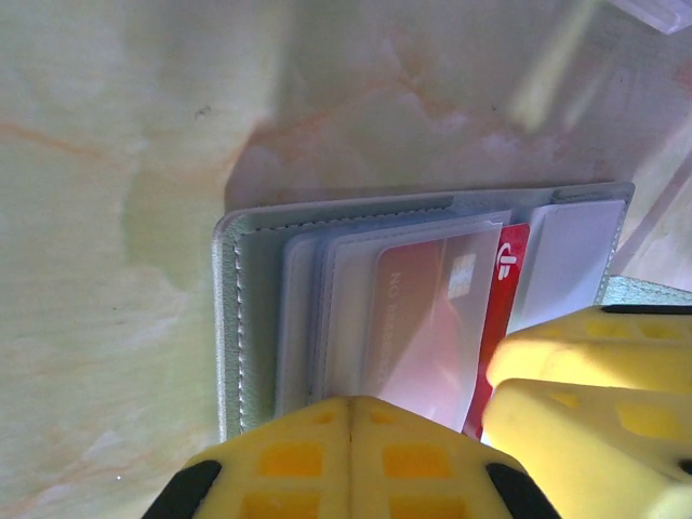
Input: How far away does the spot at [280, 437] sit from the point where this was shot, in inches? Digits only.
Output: 2.8
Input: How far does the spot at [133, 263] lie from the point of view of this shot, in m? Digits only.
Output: 0.066
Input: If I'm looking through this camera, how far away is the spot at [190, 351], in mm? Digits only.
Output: 78
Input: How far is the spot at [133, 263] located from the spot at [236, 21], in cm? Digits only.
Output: 4.0
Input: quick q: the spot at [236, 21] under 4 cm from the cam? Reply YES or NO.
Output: NO
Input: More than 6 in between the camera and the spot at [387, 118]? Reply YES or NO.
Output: NO
